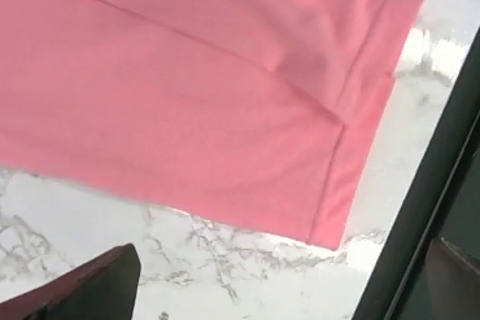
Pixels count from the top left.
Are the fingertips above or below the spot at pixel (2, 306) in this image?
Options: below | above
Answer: above
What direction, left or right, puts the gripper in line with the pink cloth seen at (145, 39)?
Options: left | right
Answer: left
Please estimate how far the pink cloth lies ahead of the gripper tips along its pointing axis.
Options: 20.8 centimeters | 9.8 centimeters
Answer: 20.8 centimeters
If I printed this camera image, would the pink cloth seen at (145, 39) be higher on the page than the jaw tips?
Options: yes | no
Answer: yes
